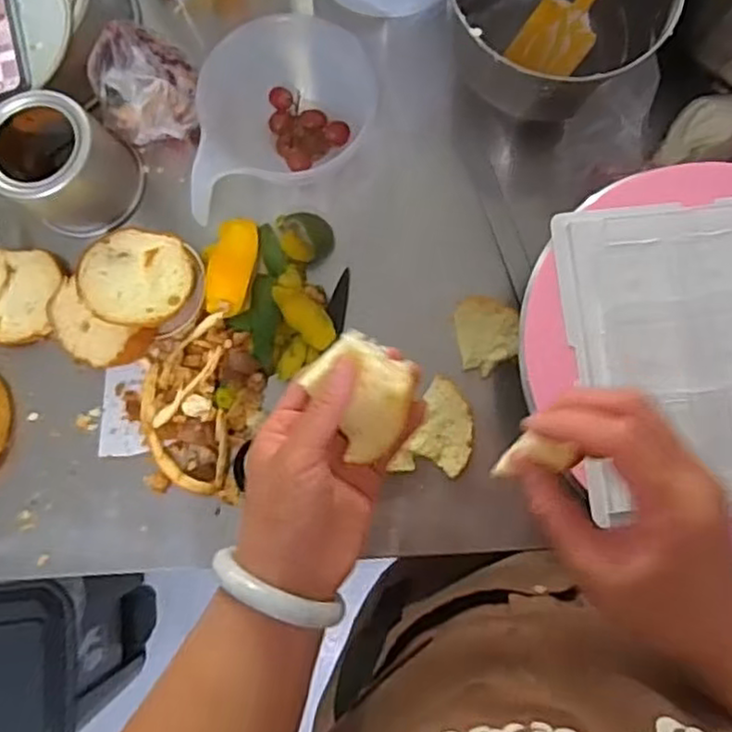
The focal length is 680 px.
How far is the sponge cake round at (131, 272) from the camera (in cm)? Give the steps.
Edges: (75, 276), (200, 276)
Actual size ≈ 11.2 cm
Apparent size = 200 - 75 = 125 px
Depth = focal length · actual size / apparent size = 680 · 11.2 / 125 = 60.9 cm
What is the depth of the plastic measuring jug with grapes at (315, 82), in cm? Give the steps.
Edges: (353, 34), (200, 225)
Actual size ≈ 23.1 cm
Apparent size = √((353 - 200)² + (225 - 34)²) = 245 px
Depth = focal length · actual size / apparent size = 680 · 23.1 / 245 = 64.1 cm
